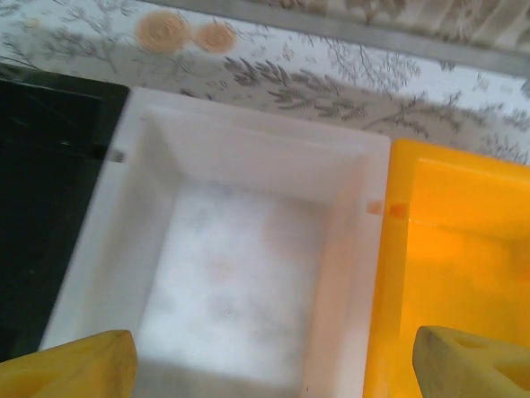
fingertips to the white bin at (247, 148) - 4.3 inches
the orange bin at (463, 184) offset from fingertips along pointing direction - 3.5 inches
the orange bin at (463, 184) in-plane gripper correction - right 3.6 inches; up 0.5 inches
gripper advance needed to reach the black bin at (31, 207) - 5.2 inches
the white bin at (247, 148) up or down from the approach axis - up
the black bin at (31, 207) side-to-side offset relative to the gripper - left 6.0 inches
